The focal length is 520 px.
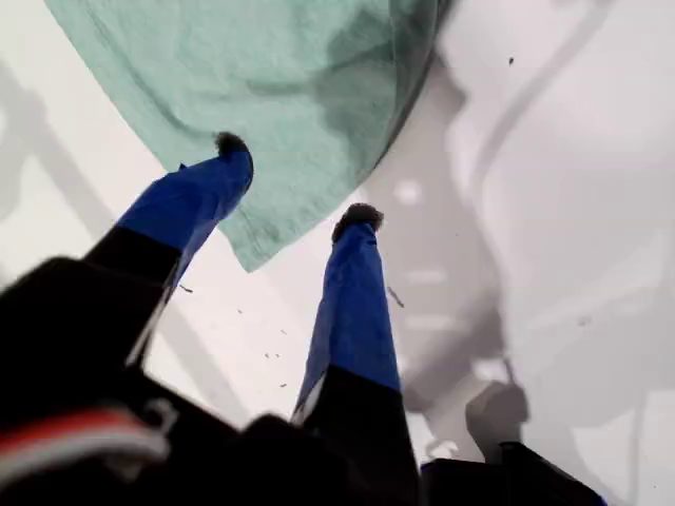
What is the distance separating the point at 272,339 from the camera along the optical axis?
36.5 cm

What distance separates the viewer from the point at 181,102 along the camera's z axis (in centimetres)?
30.8

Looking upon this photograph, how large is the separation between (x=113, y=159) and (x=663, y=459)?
0.385 metres

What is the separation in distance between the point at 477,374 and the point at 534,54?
7.30 inches

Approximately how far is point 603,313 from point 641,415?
6.9cm

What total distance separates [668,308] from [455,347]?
11.3 cm

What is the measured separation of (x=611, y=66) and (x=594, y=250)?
8.9 cm

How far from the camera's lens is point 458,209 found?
28.2cm

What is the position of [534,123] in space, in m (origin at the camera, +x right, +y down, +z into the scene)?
(0.096, -0.062, 0.251)

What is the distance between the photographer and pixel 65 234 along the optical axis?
389 millimetres

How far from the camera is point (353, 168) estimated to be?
29.2 cm

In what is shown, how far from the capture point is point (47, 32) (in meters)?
0.320

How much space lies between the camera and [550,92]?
24.3 centimetres

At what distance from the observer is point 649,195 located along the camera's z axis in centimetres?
24.6

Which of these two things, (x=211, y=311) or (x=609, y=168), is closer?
(x=609, y=168)

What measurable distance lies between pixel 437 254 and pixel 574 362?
9.8 centimetres

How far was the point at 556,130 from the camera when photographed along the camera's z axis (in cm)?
24.8

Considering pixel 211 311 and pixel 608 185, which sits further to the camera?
pixel 211 311

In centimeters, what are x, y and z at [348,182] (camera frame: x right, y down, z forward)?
(0.8, -4.0, 29.7)

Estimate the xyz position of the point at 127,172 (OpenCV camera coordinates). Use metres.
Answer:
(-0.138, -0.054, 0.346)
